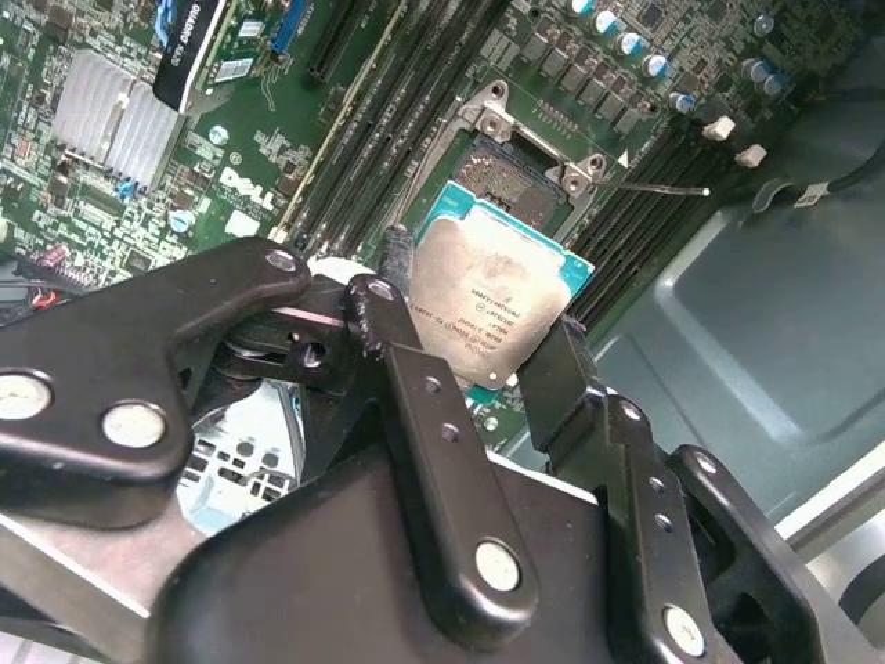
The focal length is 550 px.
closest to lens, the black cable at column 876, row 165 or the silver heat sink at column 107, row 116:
the black cable
